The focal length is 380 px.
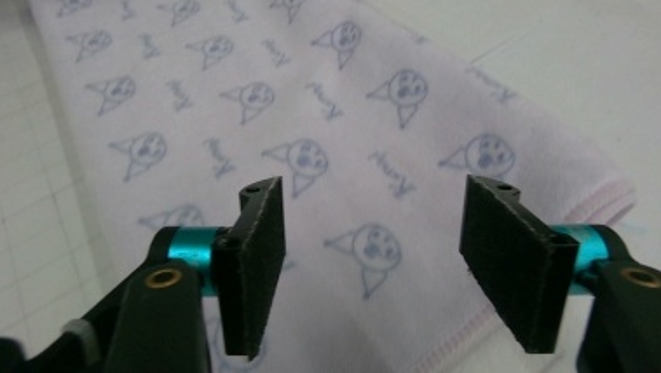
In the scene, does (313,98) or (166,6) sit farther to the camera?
(166,6)

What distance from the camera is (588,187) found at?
0.128 m

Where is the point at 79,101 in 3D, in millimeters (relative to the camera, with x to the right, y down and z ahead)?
(-138, -47, 209)

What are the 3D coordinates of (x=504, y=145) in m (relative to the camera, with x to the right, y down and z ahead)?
(0.070, -0.016, 0.151)

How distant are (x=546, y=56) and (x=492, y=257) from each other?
0.183m

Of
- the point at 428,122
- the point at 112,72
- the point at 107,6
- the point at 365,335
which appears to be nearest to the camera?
the point at 365,335

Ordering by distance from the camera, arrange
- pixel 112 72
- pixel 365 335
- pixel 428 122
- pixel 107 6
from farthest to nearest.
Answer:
pixel 107 6
pixel 112 72
pixel 428 122
pixel 365 335

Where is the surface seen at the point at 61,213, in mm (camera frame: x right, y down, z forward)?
(-131, 13, 185)

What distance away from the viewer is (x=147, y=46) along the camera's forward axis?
0.234 metres

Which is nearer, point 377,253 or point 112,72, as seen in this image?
point 377,253

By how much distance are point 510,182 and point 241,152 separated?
11.7cm

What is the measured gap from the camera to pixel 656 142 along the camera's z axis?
0.179 metres

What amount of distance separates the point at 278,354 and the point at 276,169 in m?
0.079

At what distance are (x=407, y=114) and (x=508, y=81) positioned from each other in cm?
7.5

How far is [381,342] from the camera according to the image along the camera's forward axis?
13.1cm

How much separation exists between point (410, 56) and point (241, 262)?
14.9 centimetres

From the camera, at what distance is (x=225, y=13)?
0.809 feet

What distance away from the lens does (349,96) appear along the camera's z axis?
0.192 m

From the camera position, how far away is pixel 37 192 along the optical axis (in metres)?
0.193

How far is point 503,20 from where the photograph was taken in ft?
0.785

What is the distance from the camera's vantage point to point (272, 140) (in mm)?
183

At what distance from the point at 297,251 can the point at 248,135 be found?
0.066 metres

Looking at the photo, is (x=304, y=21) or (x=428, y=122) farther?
(x=304, y=21)
